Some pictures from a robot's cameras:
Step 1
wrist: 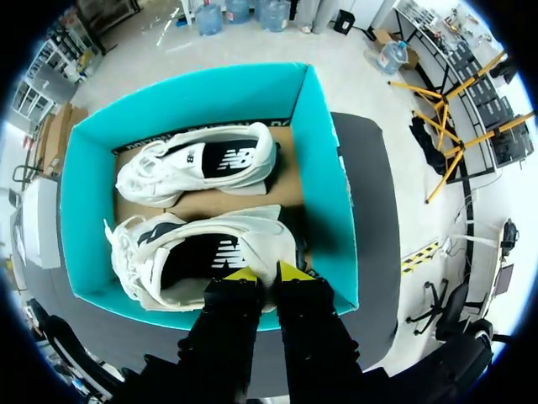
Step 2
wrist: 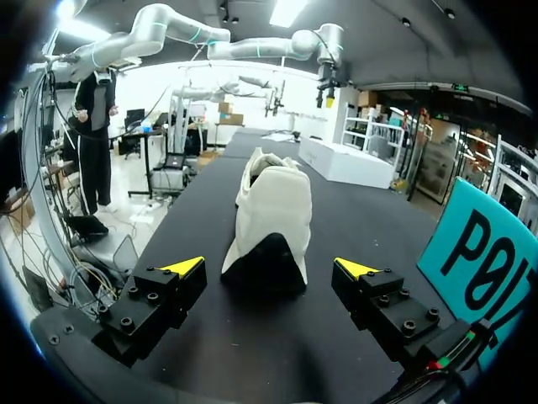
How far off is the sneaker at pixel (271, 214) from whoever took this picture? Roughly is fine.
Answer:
133 mm.
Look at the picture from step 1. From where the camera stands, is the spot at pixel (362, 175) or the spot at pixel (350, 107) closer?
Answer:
The spot at pixel (362, 175).
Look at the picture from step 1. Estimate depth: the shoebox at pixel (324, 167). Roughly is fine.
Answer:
198 mm.
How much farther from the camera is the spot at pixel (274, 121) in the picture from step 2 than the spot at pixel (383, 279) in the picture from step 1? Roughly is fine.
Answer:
3944 mm.
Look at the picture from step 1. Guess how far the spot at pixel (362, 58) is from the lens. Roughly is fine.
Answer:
1350 mm.
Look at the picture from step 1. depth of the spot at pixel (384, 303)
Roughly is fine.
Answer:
300 mm.
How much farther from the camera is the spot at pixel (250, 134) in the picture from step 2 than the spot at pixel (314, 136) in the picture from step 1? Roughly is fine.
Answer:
1436 mm.
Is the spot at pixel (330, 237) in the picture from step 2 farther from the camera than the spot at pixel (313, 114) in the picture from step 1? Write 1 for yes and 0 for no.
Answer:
1
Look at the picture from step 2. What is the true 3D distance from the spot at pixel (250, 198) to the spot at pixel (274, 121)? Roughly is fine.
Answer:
4554 mm.
